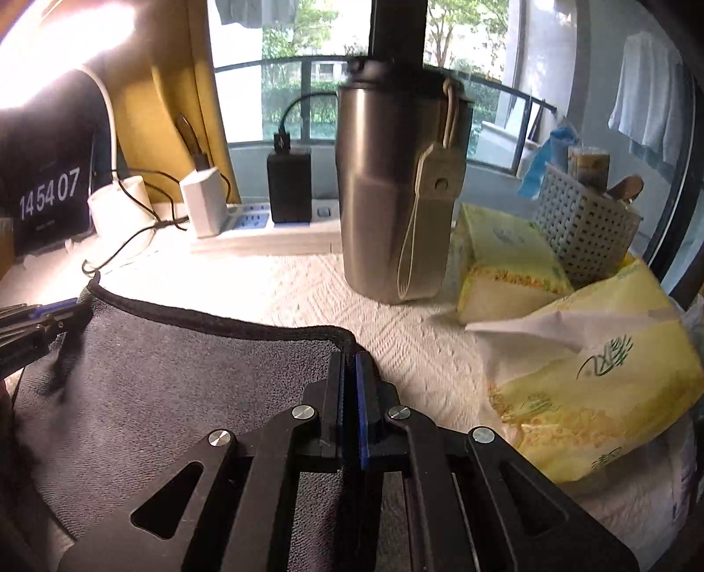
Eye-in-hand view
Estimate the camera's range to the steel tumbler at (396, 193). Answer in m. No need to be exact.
About 0.15 meters from the camera.
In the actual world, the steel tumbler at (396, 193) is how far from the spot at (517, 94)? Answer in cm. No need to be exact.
Straight line: 201 centimeters.
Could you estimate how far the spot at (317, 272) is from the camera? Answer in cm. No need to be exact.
24 centimeters or so.
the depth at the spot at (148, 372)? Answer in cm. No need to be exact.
Approximately 14 centimeters.
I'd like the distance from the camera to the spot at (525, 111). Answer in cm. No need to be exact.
That's 130 centimeters.
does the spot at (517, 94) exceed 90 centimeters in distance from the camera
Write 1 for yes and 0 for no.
1
